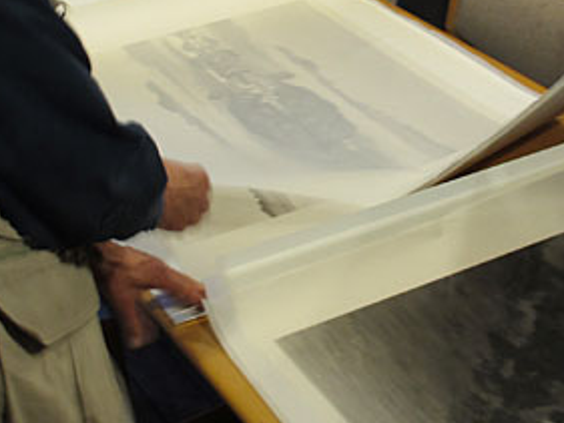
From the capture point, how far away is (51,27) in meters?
1.04

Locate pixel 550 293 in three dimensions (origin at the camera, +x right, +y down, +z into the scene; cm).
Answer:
(32, 10, 139)

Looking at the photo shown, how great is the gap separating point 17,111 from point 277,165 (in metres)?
0.71

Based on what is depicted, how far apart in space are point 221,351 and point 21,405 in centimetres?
23

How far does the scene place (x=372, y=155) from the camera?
67.8 inches

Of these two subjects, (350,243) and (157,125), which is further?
(157,125)

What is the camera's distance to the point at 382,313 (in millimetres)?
1363

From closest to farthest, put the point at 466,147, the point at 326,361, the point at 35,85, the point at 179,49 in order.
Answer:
1. the point at 35,85
2. the point at 326,361
3. the point at 466,147
4. the point at 179,49

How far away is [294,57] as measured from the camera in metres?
2.09

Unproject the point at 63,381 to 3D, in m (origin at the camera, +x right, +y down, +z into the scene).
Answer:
(-0.23, 0.18, 1.26)

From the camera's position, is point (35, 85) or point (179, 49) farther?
point (179, 49)

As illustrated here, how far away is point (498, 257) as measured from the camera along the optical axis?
1.45m

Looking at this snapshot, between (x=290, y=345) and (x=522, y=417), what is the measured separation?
0.87ft

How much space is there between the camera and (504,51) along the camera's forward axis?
2.27 m

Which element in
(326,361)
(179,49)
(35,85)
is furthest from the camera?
(179,49)

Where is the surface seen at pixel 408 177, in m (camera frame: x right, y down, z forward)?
(0.18, -0.05, 1.63)

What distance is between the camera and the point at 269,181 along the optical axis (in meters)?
1.67

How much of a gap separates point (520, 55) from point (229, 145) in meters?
0.73

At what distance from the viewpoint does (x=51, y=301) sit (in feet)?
3.99

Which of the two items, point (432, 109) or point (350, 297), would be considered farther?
point (432, 109)

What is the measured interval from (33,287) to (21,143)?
189 millimetres

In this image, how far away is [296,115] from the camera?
188 cm

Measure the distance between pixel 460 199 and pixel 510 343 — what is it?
244 mm
